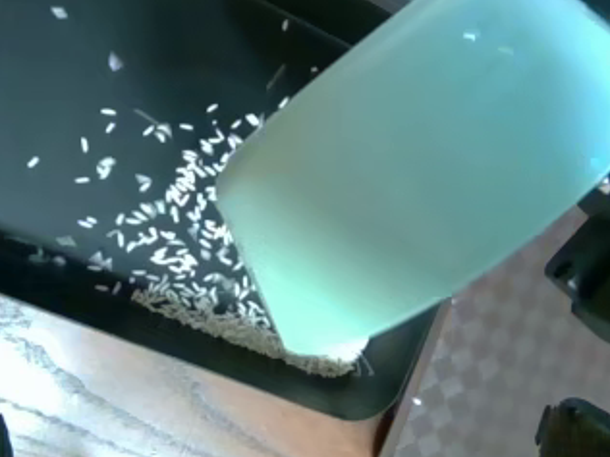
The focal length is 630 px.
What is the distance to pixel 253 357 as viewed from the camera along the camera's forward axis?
0.331 m

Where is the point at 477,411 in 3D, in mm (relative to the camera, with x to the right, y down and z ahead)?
(99, 106, 371)

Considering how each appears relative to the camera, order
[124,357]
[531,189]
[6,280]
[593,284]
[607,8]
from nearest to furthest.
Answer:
[531,189] < [607,8] < [593,284] < [6,280] < [124,357]

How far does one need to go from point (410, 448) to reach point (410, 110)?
11.12 inches

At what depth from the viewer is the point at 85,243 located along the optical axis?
305mm

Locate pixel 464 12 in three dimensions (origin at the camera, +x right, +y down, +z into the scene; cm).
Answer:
(3.2, -4.3, 12.6)

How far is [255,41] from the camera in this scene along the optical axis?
0.318 metres

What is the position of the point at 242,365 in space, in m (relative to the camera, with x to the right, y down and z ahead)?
(-0.033, 0.071, 0.325)

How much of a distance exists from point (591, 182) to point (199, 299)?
9.23 inches

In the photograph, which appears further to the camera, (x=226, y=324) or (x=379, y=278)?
(x=226, y=324)

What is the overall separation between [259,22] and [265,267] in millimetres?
211

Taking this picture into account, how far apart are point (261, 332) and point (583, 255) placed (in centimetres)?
18.2

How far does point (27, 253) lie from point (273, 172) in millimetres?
209

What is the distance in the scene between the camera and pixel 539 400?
1.250 feet

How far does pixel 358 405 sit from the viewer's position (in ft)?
1.129

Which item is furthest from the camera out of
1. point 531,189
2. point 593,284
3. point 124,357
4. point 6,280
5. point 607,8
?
point 124,357

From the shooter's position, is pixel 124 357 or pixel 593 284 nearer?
pixel 593 284

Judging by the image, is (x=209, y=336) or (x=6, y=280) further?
(x=209, y=336)

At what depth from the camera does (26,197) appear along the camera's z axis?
0.296m

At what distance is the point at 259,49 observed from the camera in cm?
31.9

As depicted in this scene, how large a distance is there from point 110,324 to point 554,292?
0.253 metres

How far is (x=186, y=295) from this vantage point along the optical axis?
1.050 ft

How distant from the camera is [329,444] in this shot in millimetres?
350
